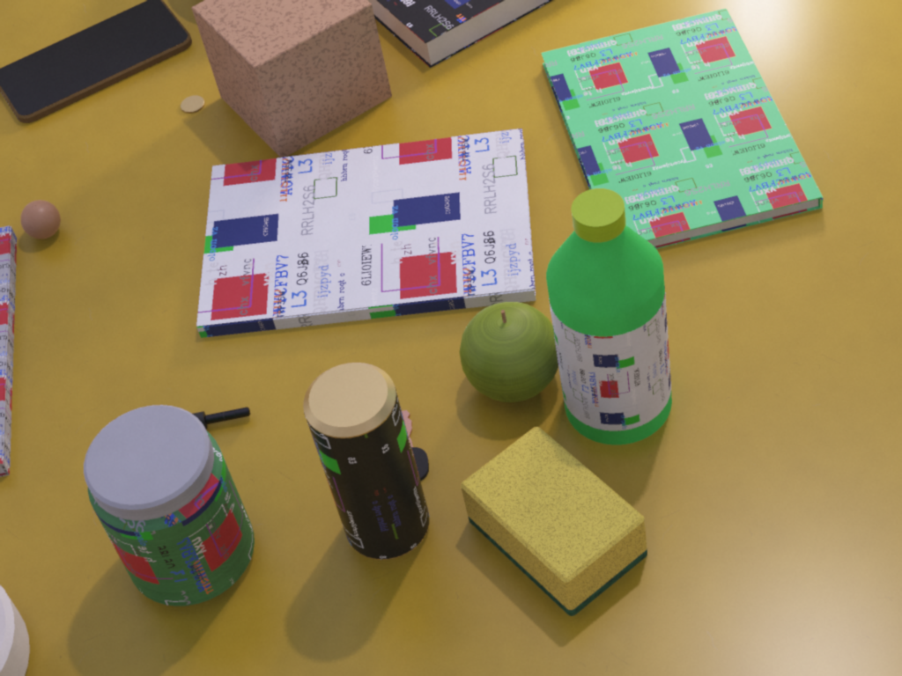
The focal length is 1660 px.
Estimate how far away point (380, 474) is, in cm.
94.6
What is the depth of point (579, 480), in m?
0.98
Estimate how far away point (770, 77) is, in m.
1.24
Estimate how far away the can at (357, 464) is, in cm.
97.0
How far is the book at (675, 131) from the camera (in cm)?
121.5
